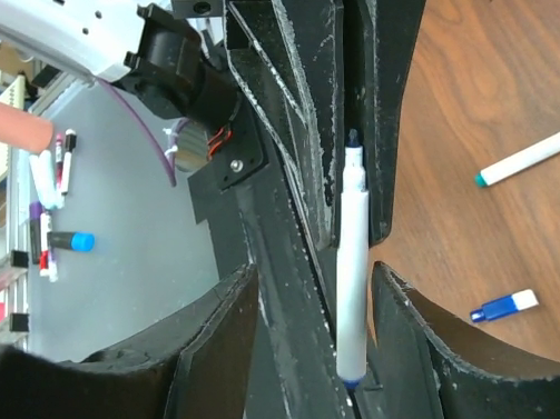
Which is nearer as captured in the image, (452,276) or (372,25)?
(372,25)

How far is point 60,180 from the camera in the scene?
730mm

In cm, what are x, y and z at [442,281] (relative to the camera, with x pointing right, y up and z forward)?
(12.9, -5.7, 33.6)

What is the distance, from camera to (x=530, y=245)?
0.993 ft

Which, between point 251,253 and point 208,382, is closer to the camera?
point 208,382

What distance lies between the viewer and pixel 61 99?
82.3cm

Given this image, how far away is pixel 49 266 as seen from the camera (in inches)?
27.24

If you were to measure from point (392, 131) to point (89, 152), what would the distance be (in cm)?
68.8

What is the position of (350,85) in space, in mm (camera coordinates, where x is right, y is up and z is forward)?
(18, 33, 114)

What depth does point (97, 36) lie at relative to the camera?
38.3 centimetres

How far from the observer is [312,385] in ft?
1.25

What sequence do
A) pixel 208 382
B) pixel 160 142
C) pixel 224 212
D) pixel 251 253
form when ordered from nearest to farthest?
pixel 208 382
pixel 251 253
pixel 224 212
pixel 160 142

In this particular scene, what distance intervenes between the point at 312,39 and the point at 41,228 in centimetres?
73.6

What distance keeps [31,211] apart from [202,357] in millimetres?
789

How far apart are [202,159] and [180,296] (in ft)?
0.54

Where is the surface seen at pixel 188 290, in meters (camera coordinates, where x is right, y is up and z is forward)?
(-0.102, -0.092, 0.502)

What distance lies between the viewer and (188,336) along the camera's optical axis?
8.4 cm

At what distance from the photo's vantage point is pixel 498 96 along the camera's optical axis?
0.34 m

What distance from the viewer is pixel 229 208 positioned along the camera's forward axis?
494mm

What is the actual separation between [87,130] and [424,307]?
742 millimetres

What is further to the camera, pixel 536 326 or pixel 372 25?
pixel 536 326

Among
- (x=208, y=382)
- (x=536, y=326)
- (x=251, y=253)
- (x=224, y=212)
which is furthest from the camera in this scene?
(x=224, y=212)

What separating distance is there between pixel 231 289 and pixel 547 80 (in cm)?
32.5
